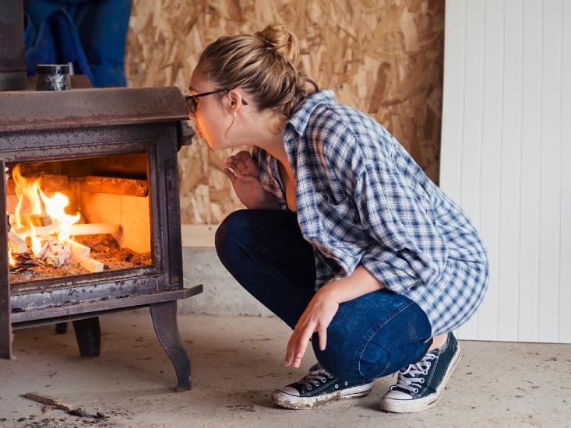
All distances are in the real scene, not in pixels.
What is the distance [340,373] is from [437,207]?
0.49 meters

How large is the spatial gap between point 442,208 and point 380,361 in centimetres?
44

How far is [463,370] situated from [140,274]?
1020mm

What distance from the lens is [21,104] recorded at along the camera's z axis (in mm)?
2287

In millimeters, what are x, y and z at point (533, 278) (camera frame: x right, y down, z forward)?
(843, 219, 3227)

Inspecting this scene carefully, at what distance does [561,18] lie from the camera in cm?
323

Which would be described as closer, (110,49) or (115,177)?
(115,177)

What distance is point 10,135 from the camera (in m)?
2.29

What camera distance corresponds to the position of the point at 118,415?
2426 millimetres

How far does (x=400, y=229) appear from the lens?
6.97 ft

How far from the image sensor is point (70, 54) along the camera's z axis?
331 cm

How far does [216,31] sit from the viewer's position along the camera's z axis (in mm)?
3471

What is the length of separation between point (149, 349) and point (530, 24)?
1.70 m

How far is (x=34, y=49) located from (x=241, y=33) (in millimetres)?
756

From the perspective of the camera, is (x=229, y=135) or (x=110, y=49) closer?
(x=229, y=135)

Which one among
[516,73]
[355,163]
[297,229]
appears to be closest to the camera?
[355,163]

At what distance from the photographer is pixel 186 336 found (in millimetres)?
3261

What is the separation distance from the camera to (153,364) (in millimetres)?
2911

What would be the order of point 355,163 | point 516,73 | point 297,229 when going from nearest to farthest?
point 355,163
point 297,229
point 516,73

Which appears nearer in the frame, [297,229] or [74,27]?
[297,229]

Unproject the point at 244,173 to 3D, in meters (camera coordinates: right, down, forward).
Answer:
(-0.11, -0.11, 2.58)

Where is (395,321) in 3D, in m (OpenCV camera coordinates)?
(0.26, 0.25, 2.21)

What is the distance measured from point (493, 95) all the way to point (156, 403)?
5.20 ft
